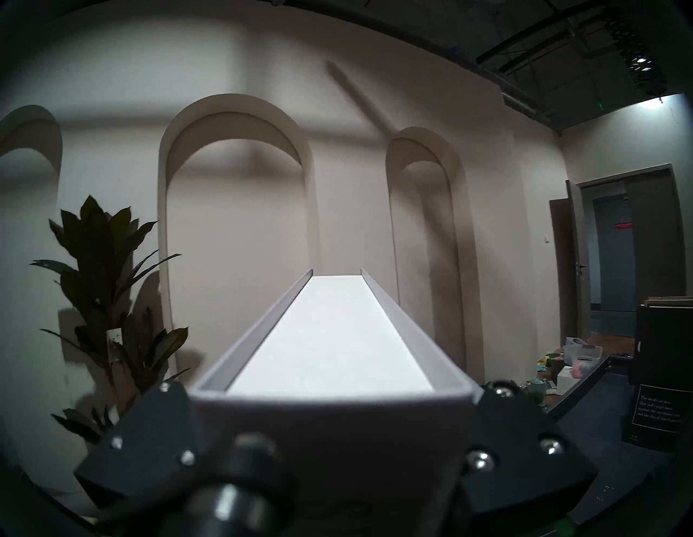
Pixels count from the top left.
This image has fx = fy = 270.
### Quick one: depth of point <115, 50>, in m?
1.022

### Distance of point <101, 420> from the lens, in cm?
93.4

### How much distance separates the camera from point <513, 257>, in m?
2.180

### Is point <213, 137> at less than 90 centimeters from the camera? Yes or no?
No

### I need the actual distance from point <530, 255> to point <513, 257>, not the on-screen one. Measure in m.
0.308

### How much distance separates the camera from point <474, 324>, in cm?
202.1

